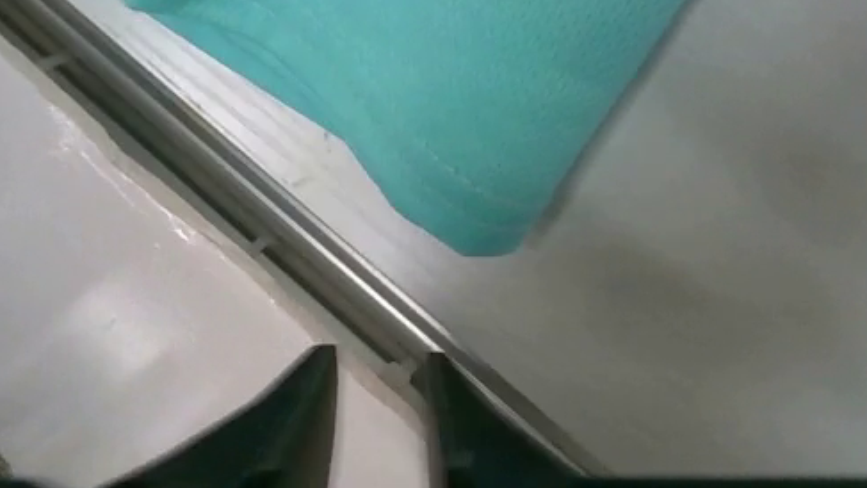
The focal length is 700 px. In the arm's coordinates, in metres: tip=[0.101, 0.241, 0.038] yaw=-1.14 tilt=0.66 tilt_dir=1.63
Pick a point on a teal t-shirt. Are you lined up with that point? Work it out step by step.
Teal t-shirt: pixel (445, 11)
Where the gripper would land if lowered straight down: (451, 300)
Offset right in the image ≈ 0.003 m
Offset up in the image ≈ 0.070 m
Image right, in the arm's axes = (cos(yaw), sin(yaw)) = (cos(-1.14), sin(-1.14)) = (0.418, -0.909)
Image up, in the arm's axes = (-sin(yaw), cos(yaw)) = (0.909, 0.418)
Move = offset right · image right + offset up · image up = 0.003 · (0.418, -0.909) + 0.070 · (0.909, 0.418) = (0.065, 0.027) m
Target = tip + move = (0.101, 0.241) + (0.065, 0.027) = (0.166, 0.268) m
Distance to move = √(0.065² + 0.027²) = 0.070 m
Lined up (within 0.02 m)? 0.070 ≥ 0.02, so no
